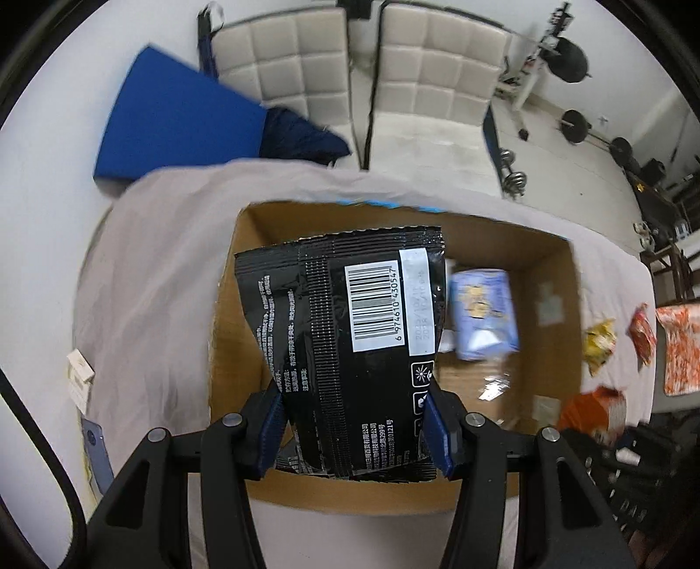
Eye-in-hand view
Before the grasp: does the black snack bag fit within a 80 mm grip aperture? Answer in JSON. Answer: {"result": true}
Which one is closer up, the black snack bag or the cardboard box located at (538, 261)? Answer in JSON. Answer: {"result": "black snack bag"}
